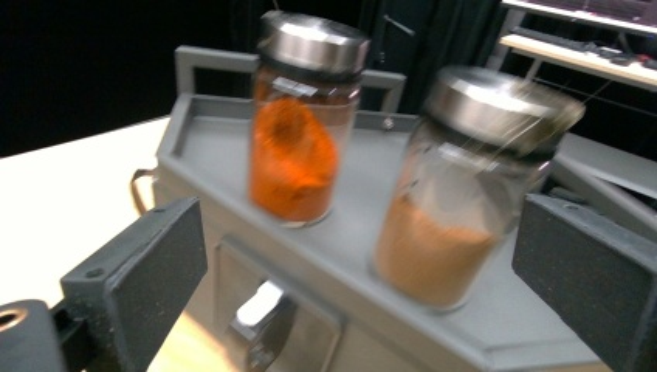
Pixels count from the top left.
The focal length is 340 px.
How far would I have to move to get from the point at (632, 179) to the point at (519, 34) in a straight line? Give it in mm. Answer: 1135 mm
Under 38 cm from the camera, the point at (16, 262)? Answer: yes
